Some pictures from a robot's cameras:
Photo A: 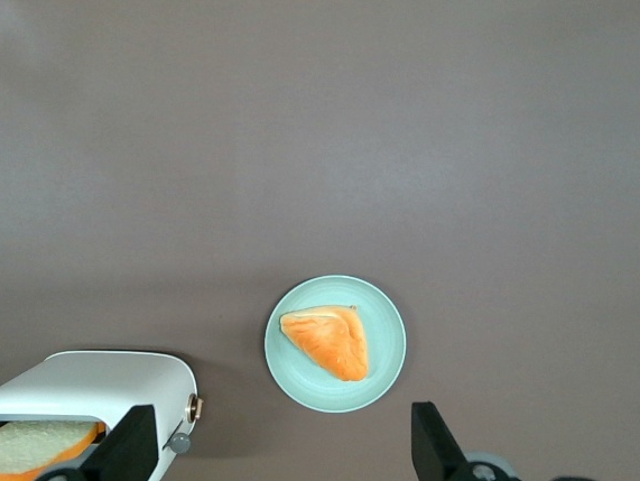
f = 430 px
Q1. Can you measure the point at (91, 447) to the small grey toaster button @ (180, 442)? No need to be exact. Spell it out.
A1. Ten centimetres.

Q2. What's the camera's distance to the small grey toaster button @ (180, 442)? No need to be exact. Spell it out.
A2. Fifty centimetres.

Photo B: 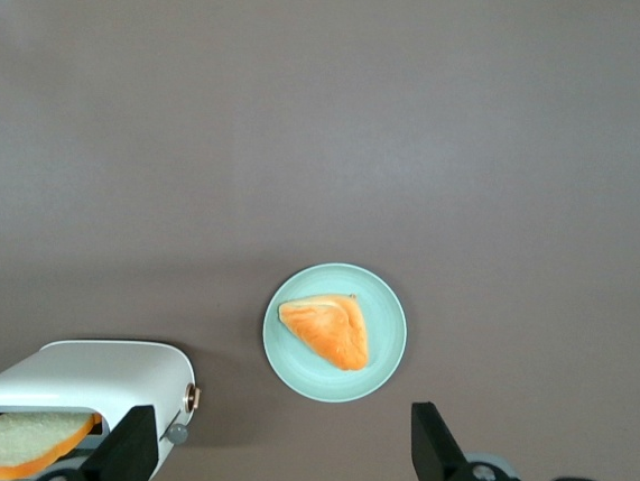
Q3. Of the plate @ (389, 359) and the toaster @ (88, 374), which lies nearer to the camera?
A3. The toaster.

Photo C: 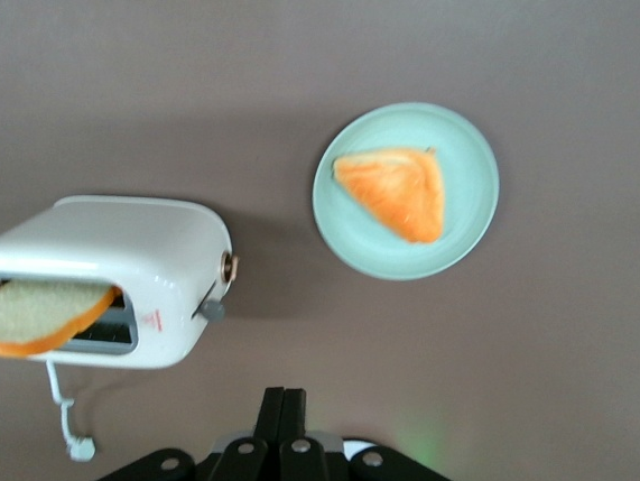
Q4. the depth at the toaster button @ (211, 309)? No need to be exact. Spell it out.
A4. Forty-two centimetres.

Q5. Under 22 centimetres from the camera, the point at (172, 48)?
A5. No.

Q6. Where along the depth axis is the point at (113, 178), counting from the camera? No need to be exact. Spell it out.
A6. Fifty-two centimetres.

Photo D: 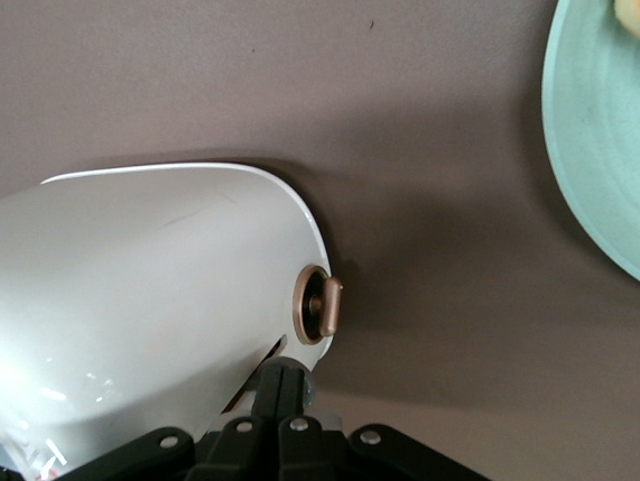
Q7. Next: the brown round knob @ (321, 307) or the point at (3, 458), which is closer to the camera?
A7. The point at (3, 458).

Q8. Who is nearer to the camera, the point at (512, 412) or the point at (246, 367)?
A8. The point at (246, 367).

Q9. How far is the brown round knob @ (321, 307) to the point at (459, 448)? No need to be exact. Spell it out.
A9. Fourteen centimetres.

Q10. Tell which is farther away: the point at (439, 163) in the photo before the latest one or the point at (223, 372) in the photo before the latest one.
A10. The point at (223, 372) in the photo before the latest one.

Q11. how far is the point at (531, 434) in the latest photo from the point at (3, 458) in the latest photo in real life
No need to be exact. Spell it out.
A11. Twenty-six centimetres.

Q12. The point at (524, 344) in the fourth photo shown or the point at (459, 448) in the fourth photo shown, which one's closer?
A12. The point at (524, 344) in the fourth photo shown.

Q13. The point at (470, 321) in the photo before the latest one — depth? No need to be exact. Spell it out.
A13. Fifty-six centimetres.

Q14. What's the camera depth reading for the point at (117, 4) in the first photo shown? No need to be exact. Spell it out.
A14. Sixty centimetres.

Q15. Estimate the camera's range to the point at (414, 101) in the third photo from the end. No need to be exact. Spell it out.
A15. Sixty centimetres.

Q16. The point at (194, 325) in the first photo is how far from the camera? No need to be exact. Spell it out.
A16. Sixty-three centimetres.

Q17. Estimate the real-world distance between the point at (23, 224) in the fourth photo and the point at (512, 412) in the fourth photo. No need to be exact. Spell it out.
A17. Twenty-six centimetres.

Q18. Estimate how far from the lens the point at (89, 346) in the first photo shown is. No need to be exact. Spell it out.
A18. Sixty-three centimetres.

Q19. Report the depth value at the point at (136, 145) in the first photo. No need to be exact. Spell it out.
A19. Sixty-one centimetres.

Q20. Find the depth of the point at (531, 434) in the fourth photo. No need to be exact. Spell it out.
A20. Twenty-five centimetres.

